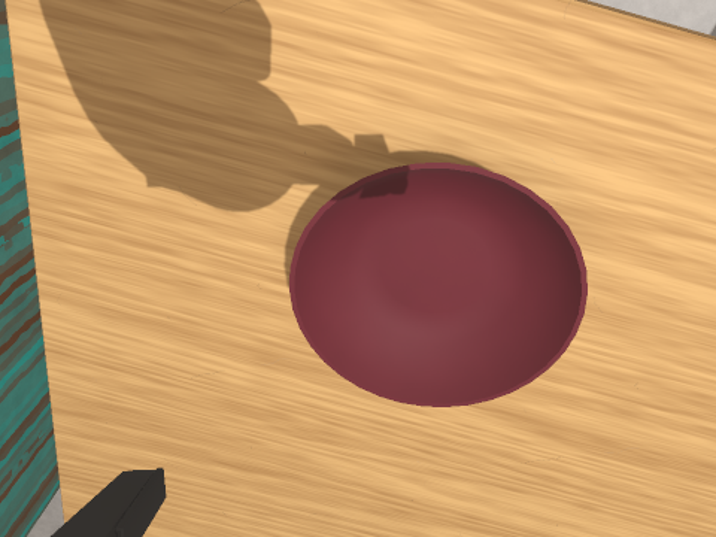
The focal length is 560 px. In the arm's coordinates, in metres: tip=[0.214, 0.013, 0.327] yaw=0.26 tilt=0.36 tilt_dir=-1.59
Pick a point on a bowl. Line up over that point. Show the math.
Bowl: at (437, 284)
Where the gripper would land: (445, 89)
Offset right in the image: about 0.001 m
Offset up in the image: about -0.117 m
Image right, in the arm's axes = (cos(yaw), sin(yaw)) = (cos(0.26), sin(0.26)) = (0.966, 0.257)
Image up, in the arm's axes = (-sin(yaw), cos(yaw)) = (-0.257, 0.966)
Move = offset right * image right + offset up * image up = 0.001 * (0.966, 0.257) + (-0.117) * (-0.257, 0.966) = (0.031, -0.113) m
Target = tip + move = (0.214, 0.013) + (0.031, -0.113) = (0.245, -0.100) m
Distance to move = sqrt(0.031^2 + (-0.113)^2) = 0.117 m
Already lined up (within 0.02 m)? 0.117 >= 0.02, so no
